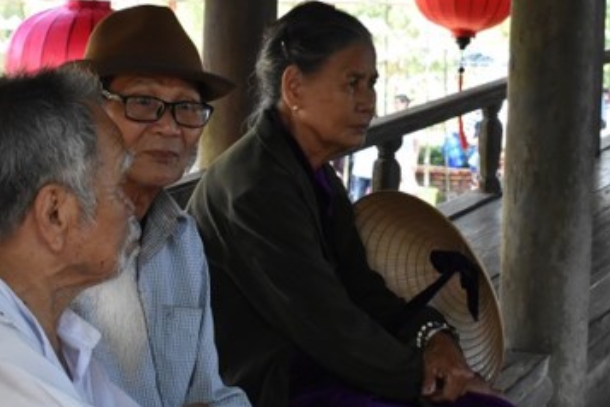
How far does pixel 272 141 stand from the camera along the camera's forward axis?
290cm

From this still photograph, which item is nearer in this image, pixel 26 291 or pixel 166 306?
pixel 26 291

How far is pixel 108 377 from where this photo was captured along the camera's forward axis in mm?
2205

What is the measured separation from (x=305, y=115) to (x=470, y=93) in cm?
315

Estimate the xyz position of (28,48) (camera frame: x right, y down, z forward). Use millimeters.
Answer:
(-1086, -607, 6248)

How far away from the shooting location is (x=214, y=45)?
4.83m

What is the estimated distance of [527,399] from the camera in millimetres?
3436

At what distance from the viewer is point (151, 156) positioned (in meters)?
2.58

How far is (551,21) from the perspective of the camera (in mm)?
3517

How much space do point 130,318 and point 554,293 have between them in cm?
151

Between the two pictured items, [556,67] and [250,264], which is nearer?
[250,264]

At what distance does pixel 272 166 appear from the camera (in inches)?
113

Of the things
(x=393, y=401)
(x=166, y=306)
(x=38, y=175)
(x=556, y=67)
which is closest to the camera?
(x=38, y=175)

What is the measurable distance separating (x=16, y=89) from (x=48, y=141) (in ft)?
0.30

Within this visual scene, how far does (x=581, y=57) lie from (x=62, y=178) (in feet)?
6.34

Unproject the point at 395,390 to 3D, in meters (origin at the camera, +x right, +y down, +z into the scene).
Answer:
(0.17, 0.34, 2.92)

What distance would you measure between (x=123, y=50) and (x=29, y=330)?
2.93ft

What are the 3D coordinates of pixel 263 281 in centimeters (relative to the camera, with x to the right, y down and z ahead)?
(-7, 14, 281)

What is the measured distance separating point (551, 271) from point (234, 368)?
112cm

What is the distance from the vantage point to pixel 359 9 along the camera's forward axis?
17.9 meters

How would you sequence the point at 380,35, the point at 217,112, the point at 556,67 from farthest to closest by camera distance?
the point at 380,35, the point at 217,112, the point at 556,67

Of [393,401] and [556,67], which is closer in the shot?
[393,401]

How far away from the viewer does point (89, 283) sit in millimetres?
1930
